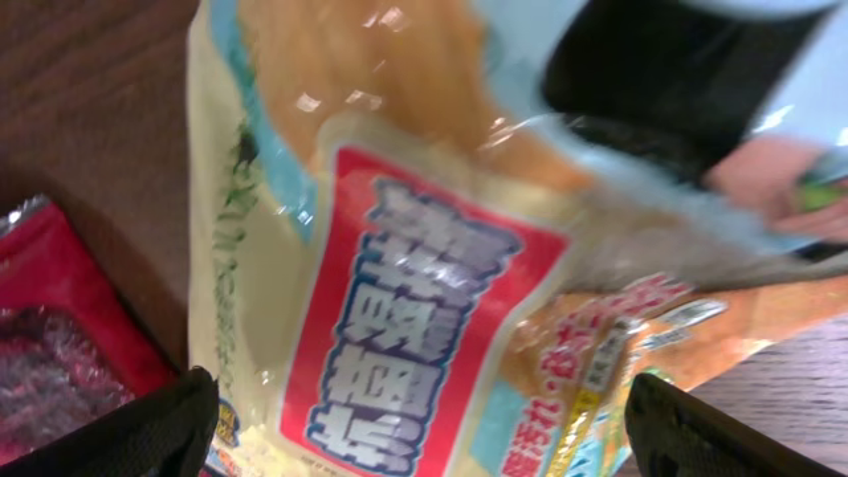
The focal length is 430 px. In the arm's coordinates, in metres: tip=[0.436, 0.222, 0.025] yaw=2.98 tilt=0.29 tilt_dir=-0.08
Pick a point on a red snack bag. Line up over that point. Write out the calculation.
Red snack bag: at (81, 362)
Where the gripper would land: (422, 388)
Error right in the picture: about -0.126 m
Error up in the picture: about -0.031 m (as if seen from straight overhead; perspective puts the point's pixel above the landing spot)
Picture right, in the arm's axes = (cos(yaw), sin(yaw)) = (cos(2.98), sin(2.98)) = (-0.987, 0.161)
Picture up, in the arm's axes = (-sin(yaw), cos(yaw)) = (-0.161, -0.987)
Move = error right * picture right + error up * picture up = -0.126 * (-0.987, 0.161) + (-0.031) * (-0.161, -0.987) = (0.129, 0.010) m
Target = tip + move = (0.436, 0.222) + (0.129, 0.010) = (0.565, 0.232) m
Distance to move = sqrt(0.129^2 + 0.010^2) = 0.129 m
Lined up before moving (within 0.02 m)? 0.129 >= 0.02, so no
